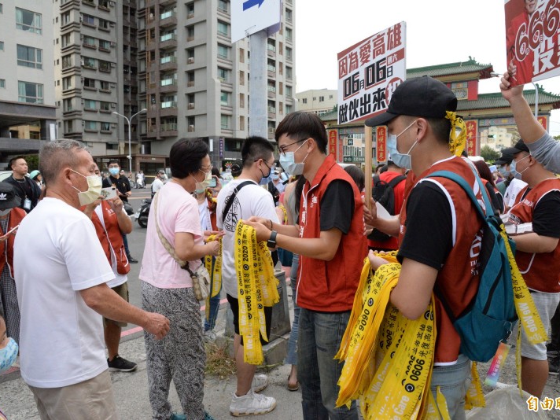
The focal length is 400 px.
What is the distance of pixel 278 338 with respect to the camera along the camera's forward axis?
4.22 meters

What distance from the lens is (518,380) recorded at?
2.11 meters

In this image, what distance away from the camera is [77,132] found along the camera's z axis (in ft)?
170

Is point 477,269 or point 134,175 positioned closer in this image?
point 477,269

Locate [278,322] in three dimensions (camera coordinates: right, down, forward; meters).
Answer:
(-0.02, 1.21, 4.28)

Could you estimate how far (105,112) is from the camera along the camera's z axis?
53.9 m

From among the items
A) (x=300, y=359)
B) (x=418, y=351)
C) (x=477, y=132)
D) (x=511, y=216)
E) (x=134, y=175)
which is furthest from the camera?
(x=134, y=175)

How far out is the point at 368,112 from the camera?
396 cm

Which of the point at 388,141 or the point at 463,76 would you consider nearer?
the point at 388,141

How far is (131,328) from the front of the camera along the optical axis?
17.0 feet

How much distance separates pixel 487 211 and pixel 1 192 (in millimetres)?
4238

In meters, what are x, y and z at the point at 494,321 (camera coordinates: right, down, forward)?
(0.87, 0.45, 1.61)

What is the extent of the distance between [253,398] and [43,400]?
1.71 metres

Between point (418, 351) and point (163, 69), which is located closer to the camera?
point (418, 351)

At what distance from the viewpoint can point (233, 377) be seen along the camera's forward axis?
3878 millimetres

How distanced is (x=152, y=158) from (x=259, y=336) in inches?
2043

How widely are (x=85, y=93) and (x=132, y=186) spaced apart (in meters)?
19.3

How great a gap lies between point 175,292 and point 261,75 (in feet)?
9.67

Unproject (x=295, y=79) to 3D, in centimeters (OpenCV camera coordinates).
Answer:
(212, -1801, 5511)

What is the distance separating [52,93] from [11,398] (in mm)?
41087

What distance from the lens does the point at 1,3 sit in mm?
33984

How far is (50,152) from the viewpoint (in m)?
2.27

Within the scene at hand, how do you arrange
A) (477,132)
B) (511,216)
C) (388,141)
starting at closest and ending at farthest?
(388,141), (511,216), (477,132)
